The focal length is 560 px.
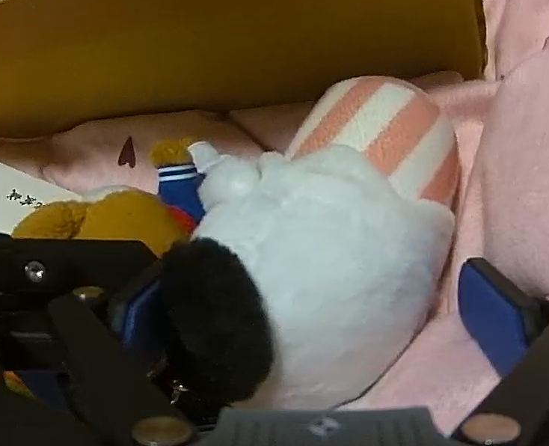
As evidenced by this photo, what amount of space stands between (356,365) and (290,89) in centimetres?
13.7

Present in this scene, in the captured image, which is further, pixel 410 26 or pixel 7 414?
pixel 410 26

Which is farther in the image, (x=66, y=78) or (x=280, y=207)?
(x=66, y=78)

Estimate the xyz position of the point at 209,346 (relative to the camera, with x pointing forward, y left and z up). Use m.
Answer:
(0.129, 0.016, -0.029)

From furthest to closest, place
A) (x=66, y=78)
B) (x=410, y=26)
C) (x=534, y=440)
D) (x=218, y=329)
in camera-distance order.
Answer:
(x=66, y=78) → (x=410, y=26) → (x=218, y=329) → (x=534, y=440)

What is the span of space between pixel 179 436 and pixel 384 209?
0.09m

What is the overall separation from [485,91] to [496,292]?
0.10 meters

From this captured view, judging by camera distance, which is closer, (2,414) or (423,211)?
(2,414)

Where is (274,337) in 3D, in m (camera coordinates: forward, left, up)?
(0.133, 0.000, -0.028)

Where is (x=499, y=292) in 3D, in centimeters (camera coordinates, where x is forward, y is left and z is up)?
(11.4, -4.8, -1.6)

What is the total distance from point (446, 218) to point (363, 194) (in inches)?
1.06

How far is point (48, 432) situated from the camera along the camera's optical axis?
59 millimetres

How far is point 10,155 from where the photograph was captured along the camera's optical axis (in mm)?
309

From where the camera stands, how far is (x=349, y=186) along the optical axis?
138 millimetres

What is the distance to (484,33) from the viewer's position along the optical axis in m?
0.20

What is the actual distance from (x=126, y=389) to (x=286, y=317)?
66 mm

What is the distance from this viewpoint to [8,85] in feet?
0.81

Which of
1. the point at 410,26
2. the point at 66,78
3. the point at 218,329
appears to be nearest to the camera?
the point at 218,329

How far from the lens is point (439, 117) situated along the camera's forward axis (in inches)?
6.26

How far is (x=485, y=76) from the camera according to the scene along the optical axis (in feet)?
0.69

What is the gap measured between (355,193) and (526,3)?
0.13 metres

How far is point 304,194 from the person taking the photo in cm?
13.6

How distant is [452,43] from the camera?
0.633ft
